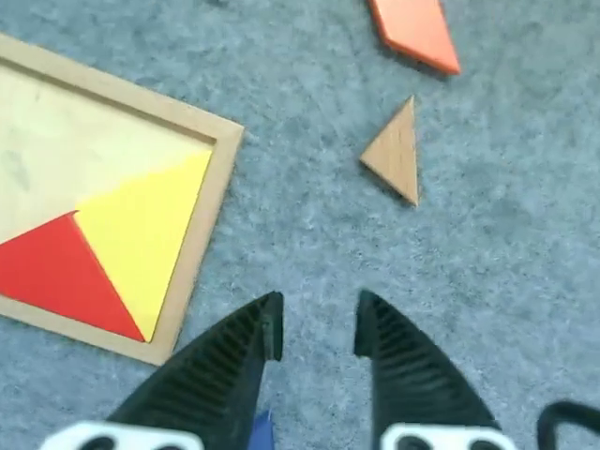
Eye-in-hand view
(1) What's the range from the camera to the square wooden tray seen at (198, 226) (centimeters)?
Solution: 18.8 centimeters.
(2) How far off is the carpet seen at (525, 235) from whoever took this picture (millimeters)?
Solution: 198 millimeters.
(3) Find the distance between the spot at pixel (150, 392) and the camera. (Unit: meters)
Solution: 0.083 meters.
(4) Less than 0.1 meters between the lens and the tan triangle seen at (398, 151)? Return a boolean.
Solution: False
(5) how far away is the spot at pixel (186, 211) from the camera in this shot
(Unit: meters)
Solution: 0.186 meters.
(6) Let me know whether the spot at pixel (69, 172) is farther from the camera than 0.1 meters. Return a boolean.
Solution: True
